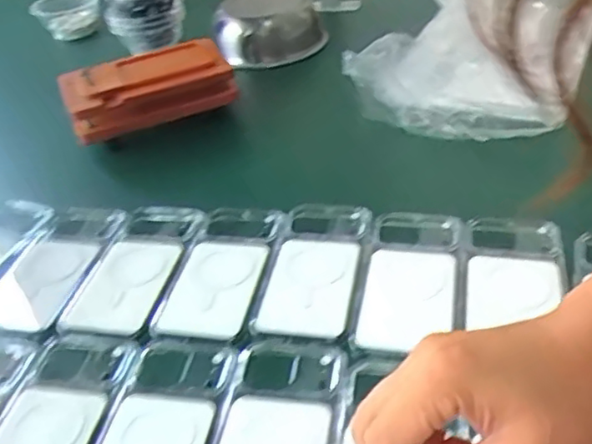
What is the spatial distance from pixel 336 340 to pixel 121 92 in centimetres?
41.2

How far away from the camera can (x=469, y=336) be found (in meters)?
0.250

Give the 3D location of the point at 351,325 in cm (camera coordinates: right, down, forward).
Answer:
(4.3, 8.1, 48.0)

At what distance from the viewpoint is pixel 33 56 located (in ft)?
3.377

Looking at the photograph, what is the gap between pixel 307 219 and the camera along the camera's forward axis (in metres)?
0.590

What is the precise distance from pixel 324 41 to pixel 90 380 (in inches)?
25.18

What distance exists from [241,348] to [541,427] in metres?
0.279

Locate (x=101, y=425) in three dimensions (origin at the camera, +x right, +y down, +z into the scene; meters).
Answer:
(-0.137, 0.143, 0.433)

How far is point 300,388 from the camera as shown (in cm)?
43.2

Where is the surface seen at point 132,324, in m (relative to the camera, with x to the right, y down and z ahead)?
(-0.135, 0.084, 0.508)

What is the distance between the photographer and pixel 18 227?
64.7cm

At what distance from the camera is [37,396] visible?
457mm

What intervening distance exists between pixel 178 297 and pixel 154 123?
1.002 ft

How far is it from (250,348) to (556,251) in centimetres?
26.9

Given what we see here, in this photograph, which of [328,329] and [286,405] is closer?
[286,405]

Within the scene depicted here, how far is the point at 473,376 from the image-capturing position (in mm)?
237

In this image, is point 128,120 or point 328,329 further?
point 128,120

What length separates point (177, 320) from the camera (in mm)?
495

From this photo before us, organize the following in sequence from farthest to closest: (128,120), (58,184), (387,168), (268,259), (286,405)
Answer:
(58,184), (387,168), (128,120), (268,259), (286,405)

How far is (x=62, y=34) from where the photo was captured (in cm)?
102.1

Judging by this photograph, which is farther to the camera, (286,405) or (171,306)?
(171,306)

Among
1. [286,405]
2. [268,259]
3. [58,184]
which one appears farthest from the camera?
[58,184]

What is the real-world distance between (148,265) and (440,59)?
19.03 inches
